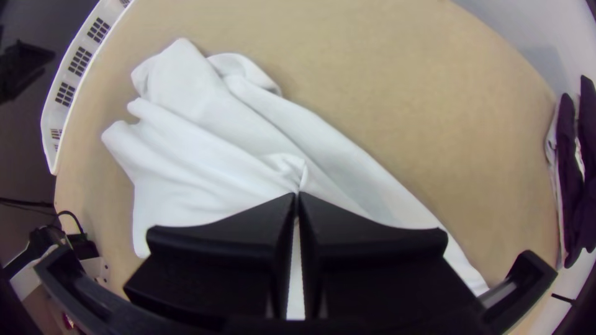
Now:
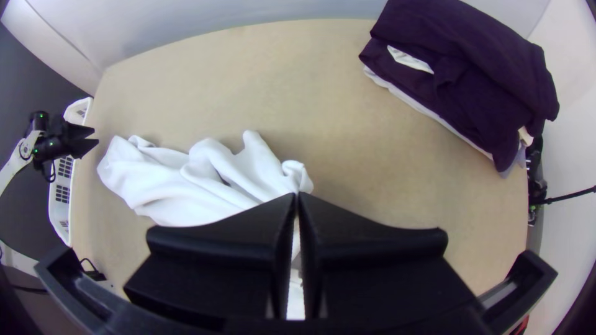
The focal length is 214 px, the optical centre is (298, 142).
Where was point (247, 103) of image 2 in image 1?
[462, 108]
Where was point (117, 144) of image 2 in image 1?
[189, 57]
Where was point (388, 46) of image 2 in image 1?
[576, 139]
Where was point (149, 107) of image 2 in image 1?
[273, 18]
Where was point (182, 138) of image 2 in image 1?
[350, 104]
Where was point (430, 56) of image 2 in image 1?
out of view
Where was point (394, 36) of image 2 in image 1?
out of view
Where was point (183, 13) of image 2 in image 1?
out of view
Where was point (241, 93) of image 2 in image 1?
[454, 87]
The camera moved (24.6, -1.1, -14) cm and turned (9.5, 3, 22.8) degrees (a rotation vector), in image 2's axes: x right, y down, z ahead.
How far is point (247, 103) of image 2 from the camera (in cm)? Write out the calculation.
Match in image 1: (462, 108)
Lens distortion: too large to triangulate
Depth by eye ≈ 35.4 cm
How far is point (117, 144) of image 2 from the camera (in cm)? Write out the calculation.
Match in image 1: (189, 57)
Lens distortion: too large to triangulate
Depth by eye ≈ 34.8 cm
